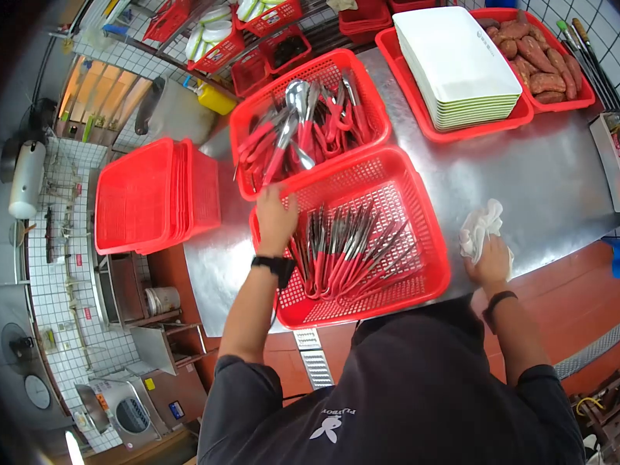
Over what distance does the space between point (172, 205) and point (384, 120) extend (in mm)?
642

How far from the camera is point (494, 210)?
0.439 meters

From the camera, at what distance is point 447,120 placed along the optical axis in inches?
15.96

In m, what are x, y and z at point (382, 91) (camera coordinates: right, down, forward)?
(0.204, -0.423, 0.593)

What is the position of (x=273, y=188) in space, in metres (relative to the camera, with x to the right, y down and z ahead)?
(-0.080, -0.095, 0.504)

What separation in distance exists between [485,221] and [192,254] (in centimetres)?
105.2

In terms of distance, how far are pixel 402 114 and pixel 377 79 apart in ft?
0.529

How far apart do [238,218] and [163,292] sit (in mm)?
2120

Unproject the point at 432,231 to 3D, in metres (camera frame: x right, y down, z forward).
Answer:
(0.246, -0.003, 0.435)

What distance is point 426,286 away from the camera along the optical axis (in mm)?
463

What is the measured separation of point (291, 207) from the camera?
1.624 ft

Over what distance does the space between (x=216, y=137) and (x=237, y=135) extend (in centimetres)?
30.9

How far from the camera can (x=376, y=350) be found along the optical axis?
393mm

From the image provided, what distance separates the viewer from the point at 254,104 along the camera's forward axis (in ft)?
2.195

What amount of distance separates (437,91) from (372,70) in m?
0.332

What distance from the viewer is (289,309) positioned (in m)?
0.617

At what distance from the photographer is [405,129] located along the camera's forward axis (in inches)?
22.30

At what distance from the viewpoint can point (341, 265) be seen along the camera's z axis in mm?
584
